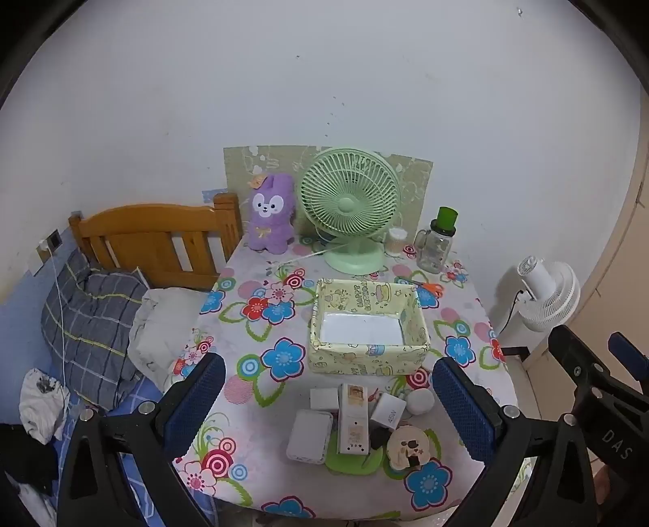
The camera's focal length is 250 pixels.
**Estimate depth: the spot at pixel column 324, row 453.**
300 millimeters.

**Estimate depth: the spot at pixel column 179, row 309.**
594 millimeters.

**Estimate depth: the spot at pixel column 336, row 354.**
378 millimeters.

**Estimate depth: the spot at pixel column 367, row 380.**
428 millimeters.

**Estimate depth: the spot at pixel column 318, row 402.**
372 millimeters.

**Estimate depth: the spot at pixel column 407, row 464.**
302 millimeters.

